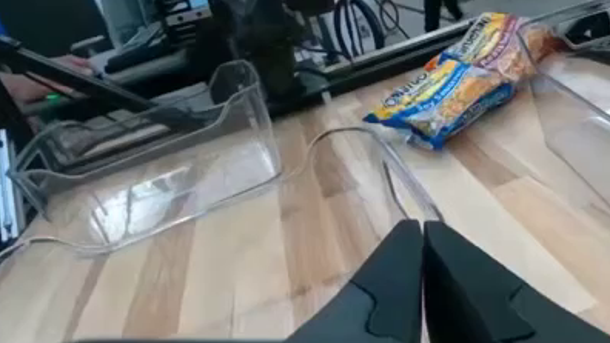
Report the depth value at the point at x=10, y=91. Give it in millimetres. Approximately 673 millimetres.
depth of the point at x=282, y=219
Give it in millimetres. Approximately 473 millimetres.
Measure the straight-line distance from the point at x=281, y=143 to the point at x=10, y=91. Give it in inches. Approximately 13.4 inches.
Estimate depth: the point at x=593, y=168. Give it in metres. Approximately 0.370 metres.
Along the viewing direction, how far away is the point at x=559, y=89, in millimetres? Approximately 512 millimetres.
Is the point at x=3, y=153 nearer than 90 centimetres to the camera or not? Yes.
